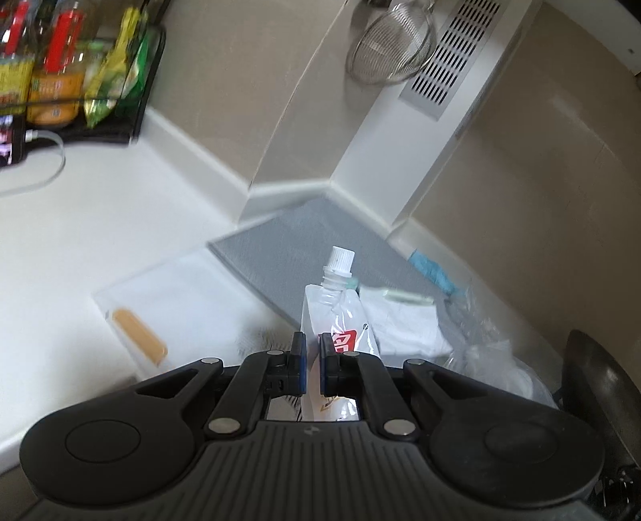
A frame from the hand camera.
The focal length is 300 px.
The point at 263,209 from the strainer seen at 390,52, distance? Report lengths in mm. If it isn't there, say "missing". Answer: Roughly 297 mm.
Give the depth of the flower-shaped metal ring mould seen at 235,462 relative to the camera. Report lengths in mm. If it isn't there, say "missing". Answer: missing
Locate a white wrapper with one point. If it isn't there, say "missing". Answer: 400,320
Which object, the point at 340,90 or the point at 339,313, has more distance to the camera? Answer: The point at 340,90, I'd say.
